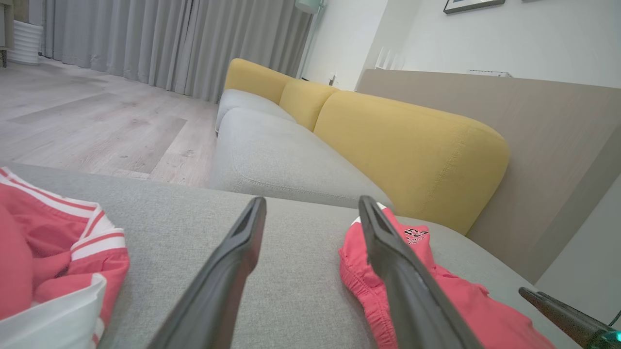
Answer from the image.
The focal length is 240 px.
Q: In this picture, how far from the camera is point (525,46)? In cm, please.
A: 107.1cm
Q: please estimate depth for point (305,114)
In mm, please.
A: 1835mm
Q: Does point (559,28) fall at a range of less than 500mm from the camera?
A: no
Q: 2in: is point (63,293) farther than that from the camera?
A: yes
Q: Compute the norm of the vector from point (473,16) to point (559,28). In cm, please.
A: 50.9cm
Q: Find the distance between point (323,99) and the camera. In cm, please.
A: 166.6cm
